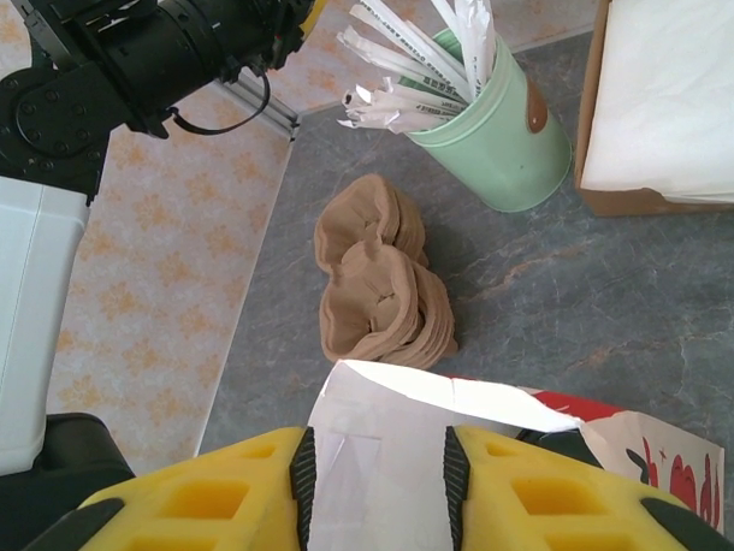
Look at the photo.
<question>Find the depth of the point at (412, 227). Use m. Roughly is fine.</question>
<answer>0.48 metres</answer>
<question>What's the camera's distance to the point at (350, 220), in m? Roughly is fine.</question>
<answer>0.53 metres</answer>
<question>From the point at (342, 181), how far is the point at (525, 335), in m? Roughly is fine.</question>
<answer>0.37 metres</answer>
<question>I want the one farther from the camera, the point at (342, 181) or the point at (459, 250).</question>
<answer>The point at (342, 181)</answer>
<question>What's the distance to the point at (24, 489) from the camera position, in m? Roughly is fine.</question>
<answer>0.29 metres</answer>
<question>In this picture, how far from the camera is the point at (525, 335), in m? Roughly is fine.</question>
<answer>0.43 metres</answer>
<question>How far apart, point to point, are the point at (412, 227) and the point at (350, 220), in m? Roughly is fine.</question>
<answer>0.09 metres</answer>
